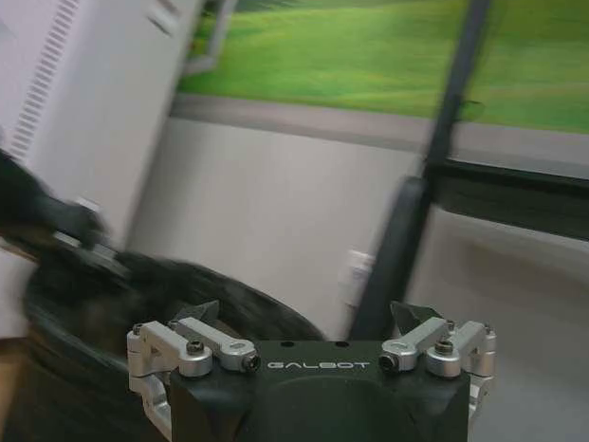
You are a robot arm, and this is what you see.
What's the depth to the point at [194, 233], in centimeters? 109.2 cm or so.
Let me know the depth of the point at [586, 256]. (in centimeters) I'd estimate 68.8 cm.
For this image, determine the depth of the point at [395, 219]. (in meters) 0.599 m or so.
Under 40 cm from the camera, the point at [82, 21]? Nope
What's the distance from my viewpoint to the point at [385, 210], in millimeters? The camera is 858 mm from the point at [385, 210].
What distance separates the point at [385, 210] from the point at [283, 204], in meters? Close to 0.270 m.
